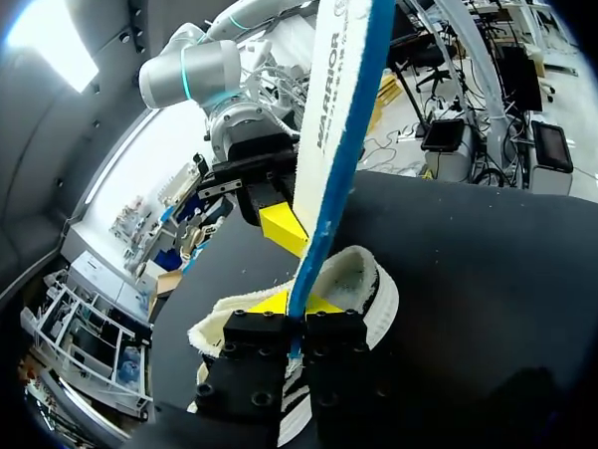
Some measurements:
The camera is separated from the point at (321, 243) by 6.9 cm.
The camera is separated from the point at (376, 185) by 27.3 cm.
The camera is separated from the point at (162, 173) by 372.0 cm.
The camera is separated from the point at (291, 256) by 30.2 cm.
